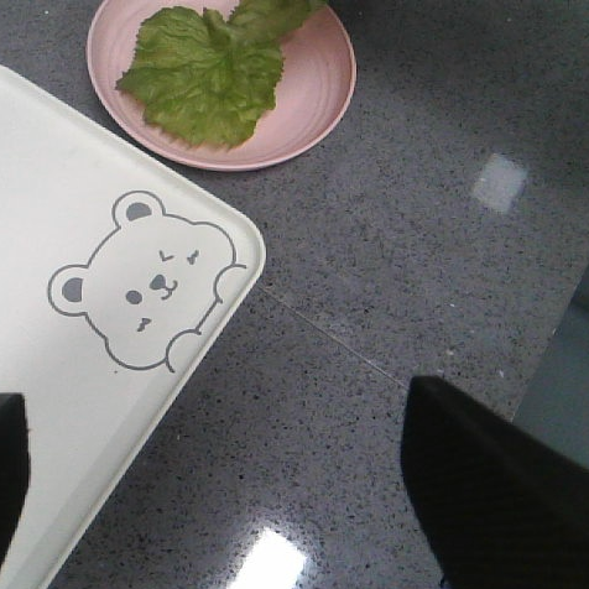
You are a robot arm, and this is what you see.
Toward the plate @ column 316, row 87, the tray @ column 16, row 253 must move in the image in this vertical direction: up.
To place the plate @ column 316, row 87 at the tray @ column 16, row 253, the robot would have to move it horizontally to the left in the image.
